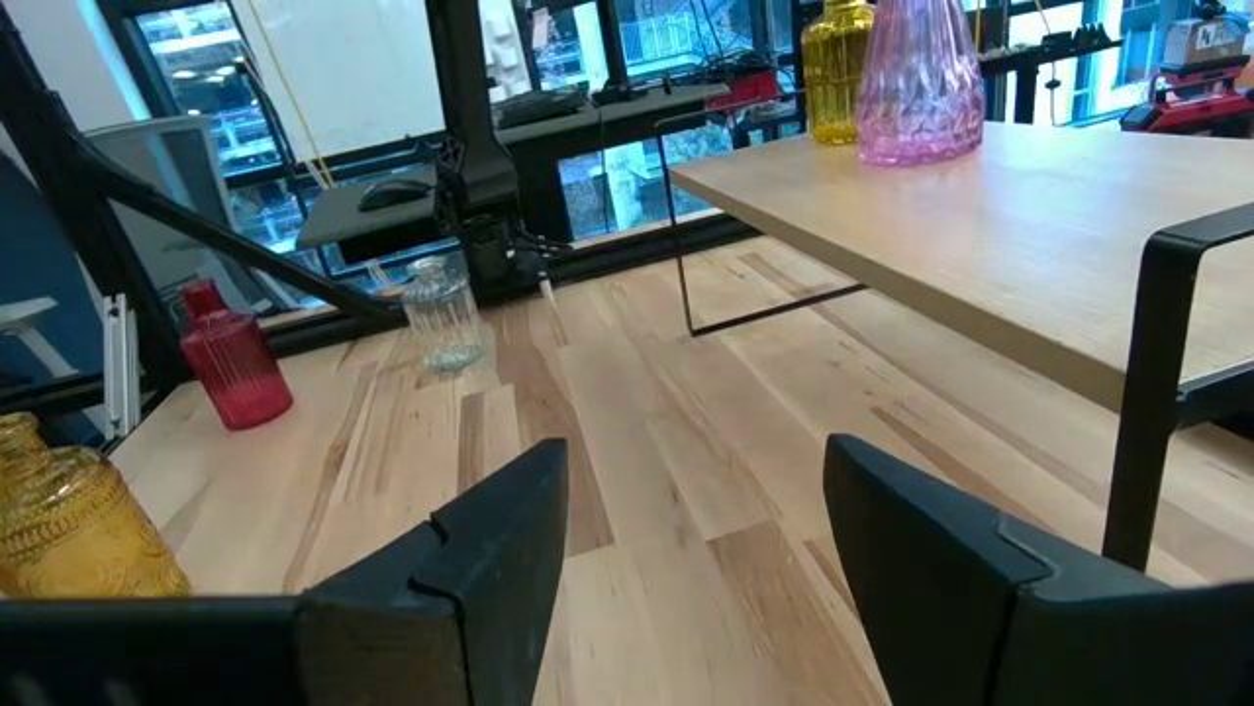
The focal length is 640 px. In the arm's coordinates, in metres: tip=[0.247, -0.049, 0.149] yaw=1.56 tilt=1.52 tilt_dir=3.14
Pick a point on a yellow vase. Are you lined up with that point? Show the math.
Yellow vase: pixel (85, 550)
Going straight down, the gripper lands: below the picture
Offset right in the picture: about -0.311 m
Offset up in the picture: about 0.155 m
Picture right, in the arm's axes = (cos(yaw), sin(yaw)) = (cos(1.56), sin(1.56)) = (0.011, 1.000)
Picture up, in the arm's axes = (-sin(yaw), cos(yaw)) = (-1.000, 0.011)
Move = offset right * picture right + offset up * picture up = -0.311 * (0.011, 1.000) + 0.155 * (-1.000, 0.011) = (-0.158, -0.309) m
Target = tip + move = (0.247, -0.049) + (-0.158, -0.309) = (0.089, -0.358) m
Distance to move = sqrt((-0.158)^2 + (-0.309)^2) = 0.347 m
Lined up (within 0.02 m)? 0.347 >= 0.02, so no
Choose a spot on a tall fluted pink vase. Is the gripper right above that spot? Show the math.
Tall fluted pink vase: pixel (921, 95)
Going straight down, the gripper lands: below the picture
Offset right in the picture: about 0.148 m
Offset up in the picture: about 0.276 m
Picture right, in the arm's axes = (cos(yaw), sin(yaw)) = (cos(1.56), sin(1.56)) = (0.011, 1.000)
Picture up, in the arm's axes = (-sin(yaw), cos(yaw)) = (-1.000, 0.011)
Move = offset right * picture right + offset up * picture up = 0.148 * (0.011, 1.000) + 0.276 * (-1.000, 0.011) = (-0.274, 0.151) m
Target = tip + move = (0.247, -0.049) + (-0.274, 0.151) = (-0.027, 0.102) m
Distance to move = sqrt((-0.274)^2 + 0.151^2) = 0.313 m
Lined up (within 0.02 m)? 0.313 >= 0.02, so no
